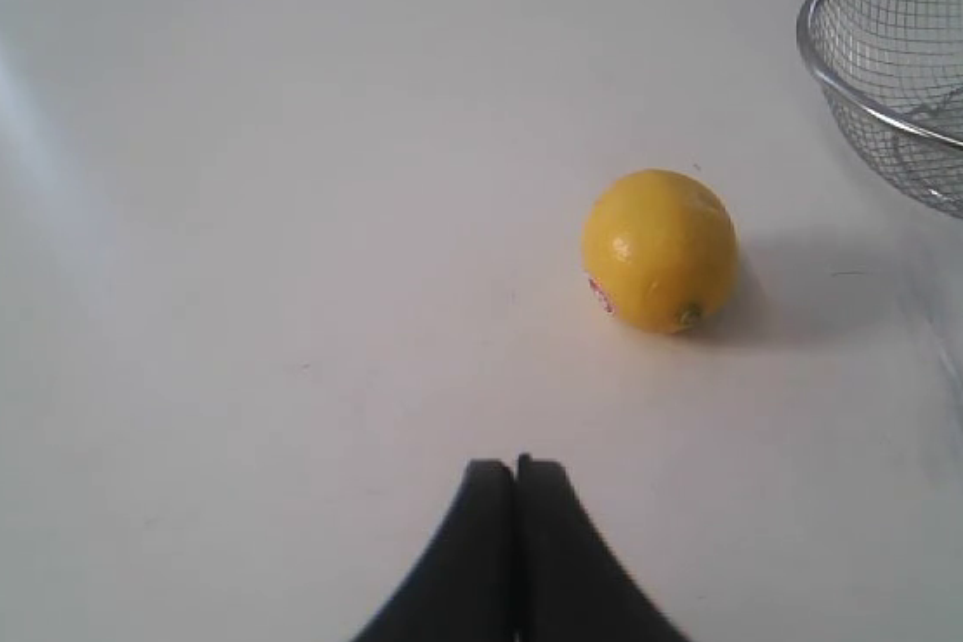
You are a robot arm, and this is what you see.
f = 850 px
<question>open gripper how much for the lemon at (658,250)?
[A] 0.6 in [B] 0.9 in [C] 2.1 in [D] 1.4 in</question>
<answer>C</answer>
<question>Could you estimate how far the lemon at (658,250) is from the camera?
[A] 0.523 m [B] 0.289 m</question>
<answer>B</answer>
